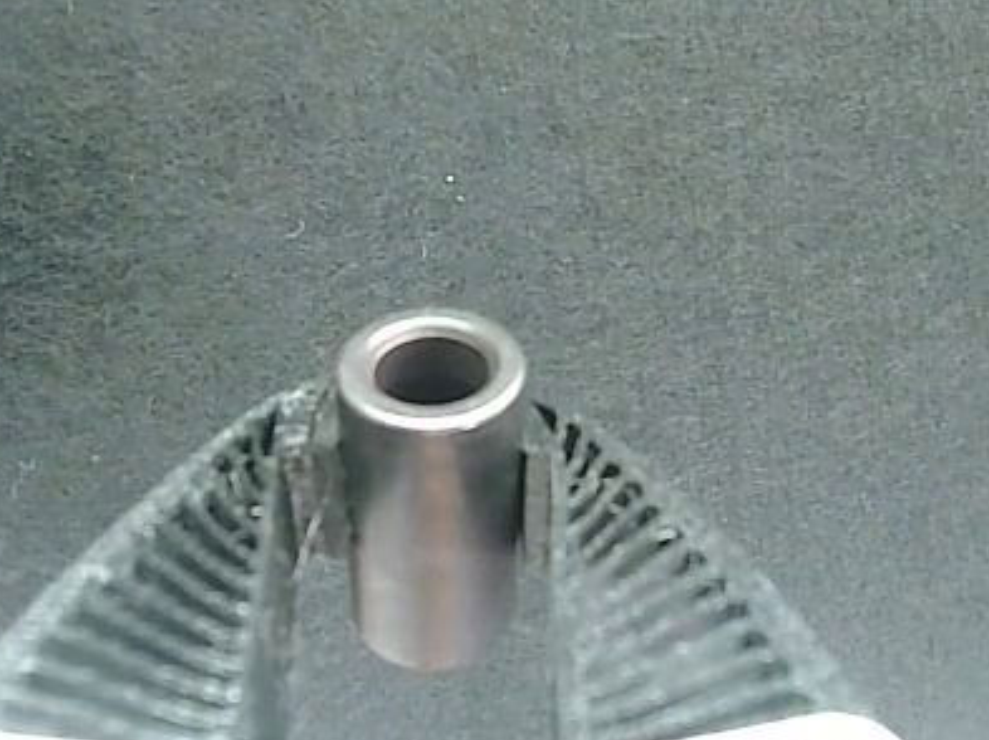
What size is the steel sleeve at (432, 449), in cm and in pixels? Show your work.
Physical size ≈ 4.1 cm
Edges: (432, 310), (432, 670)
Size in the image = 670 - 310 = 360 px
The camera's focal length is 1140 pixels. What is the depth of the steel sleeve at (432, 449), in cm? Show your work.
Distance = focal length * physical size / size in the image = 1140 * 4.1 / 360 = 13.0 cm
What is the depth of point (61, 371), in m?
0.195
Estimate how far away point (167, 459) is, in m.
0.198
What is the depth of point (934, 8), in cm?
25.7
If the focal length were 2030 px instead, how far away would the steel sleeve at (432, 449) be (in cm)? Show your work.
Distance = focal length * physical size / size in the image = 2030 * 4.1 / 360 = 23.1 cm
